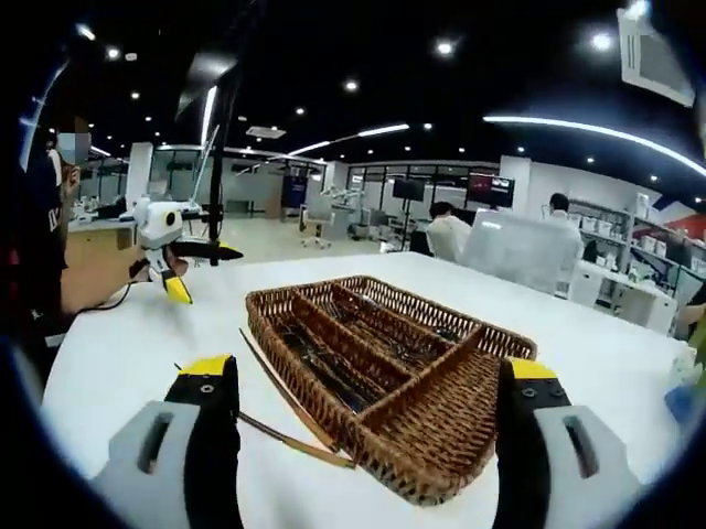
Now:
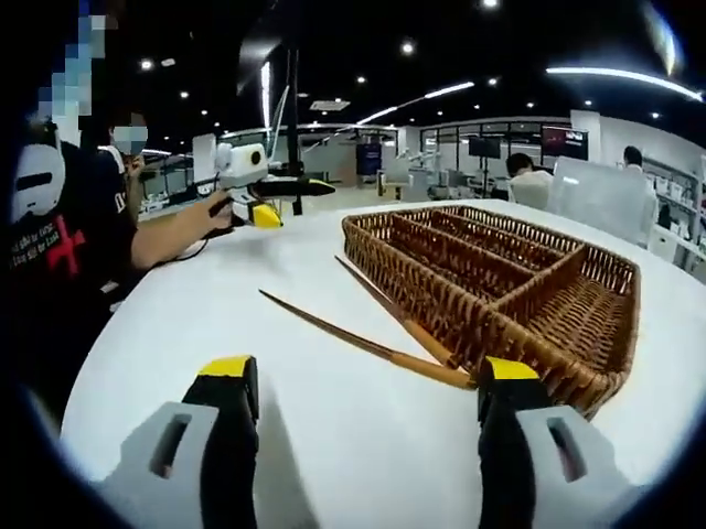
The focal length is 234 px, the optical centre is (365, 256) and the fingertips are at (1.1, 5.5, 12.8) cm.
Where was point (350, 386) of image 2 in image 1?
[252, 460]
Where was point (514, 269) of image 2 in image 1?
[395, 368]
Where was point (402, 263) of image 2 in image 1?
[290, 363]
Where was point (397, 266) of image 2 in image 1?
[287, 363]
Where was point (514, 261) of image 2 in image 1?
[398, 357]
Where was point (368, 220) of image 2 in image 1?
[271, 296]
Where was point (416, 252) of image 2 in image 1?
[313, 331]
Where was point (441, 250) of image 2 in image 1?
[333, 336]
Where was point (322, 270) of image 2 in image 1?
[227, 344]
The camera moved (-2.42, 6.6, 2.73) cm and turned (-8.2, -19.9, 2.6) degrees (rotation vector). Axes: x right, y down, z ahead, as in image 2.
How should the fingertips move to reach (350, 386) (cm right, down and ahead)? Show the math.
In image 1: (252, 460)
Lens distortion: too large to triangulate
Depth by eye: about 13.6 cm
Right of the camera: about -1.0 cm
Down from the camera: about 8.5 cm
From the fingertips = (right, down, depth) - fingertips = (-1.0, 8.5, 13.6) - (1.1, 5.5, 12.8) = (-2.1, 3.0, 0.8) cm
Between the fingers? no
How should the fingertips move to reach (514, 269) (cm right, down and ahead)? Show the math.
In image 1: (395, 368)
Lens distortion: too large to triangulate
Depth by eye: about 17.4 cm
Right of the camera: about 13.0 cm
Down from the camera: about 1.1 cm
From the fingertips = (right, down, depth) - fingertips = (13.0, 1.1, 17.4) - (1.1, 5.5, 12.8) = (11.9, -4.4, 4.6) cm
Between the fingers? no
